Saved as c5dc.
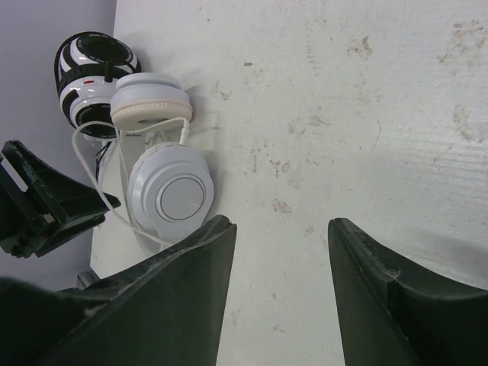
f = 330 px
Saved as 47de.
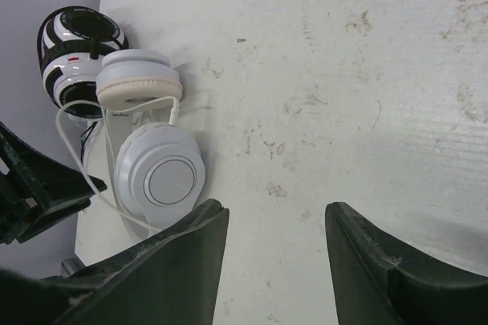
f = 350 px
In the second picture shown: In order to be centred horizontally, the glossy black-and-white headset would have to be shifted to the right.
